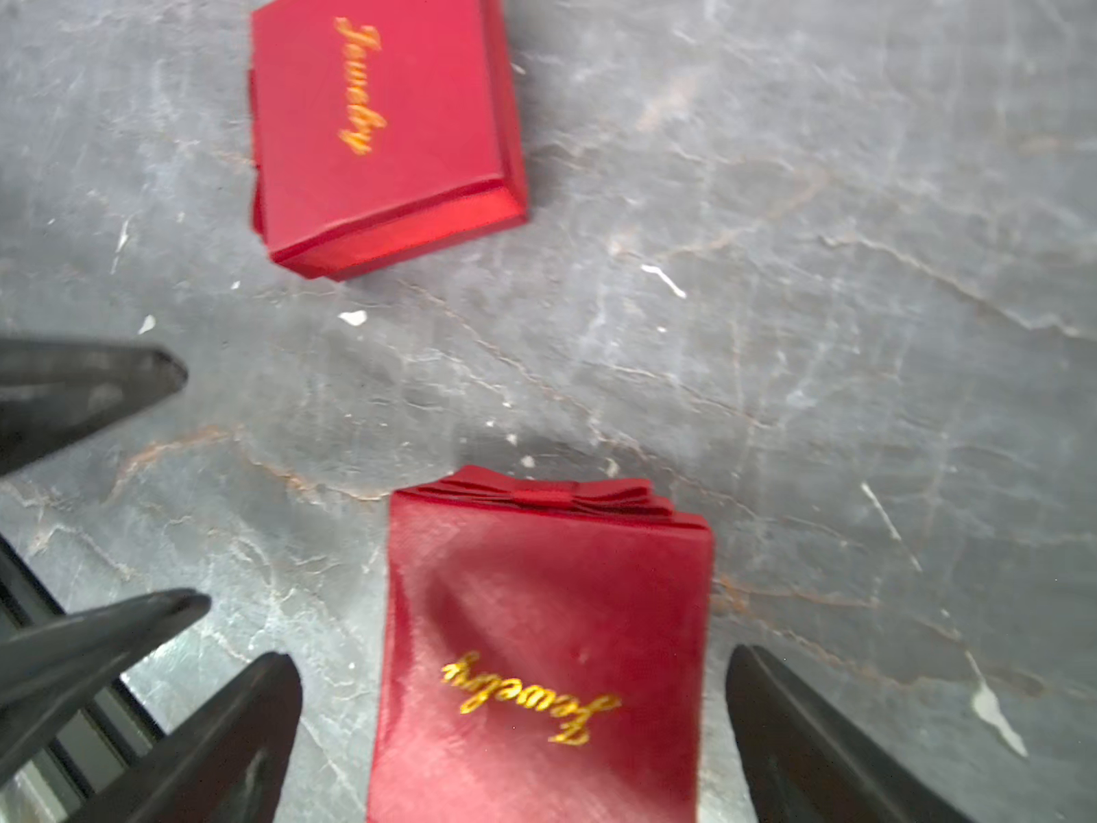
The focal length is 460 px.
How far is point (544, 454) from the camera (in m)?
0.154
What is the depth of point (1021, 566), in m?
0.114
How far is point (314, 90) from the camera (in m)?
0.148
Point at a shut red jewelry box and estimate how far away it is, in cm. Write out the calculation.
Position in the image: (544, 642)
Opposite edges: (385, 642), (702, 662)
Span in the image = √((702 − 385)² + (662 − 642)²) = 318 px
Physical span ≈ 8.0 cm
Distance = focal length × physical span ÷ span in the image = 460 × 8.0 ÷ 318 = 11.6 cm
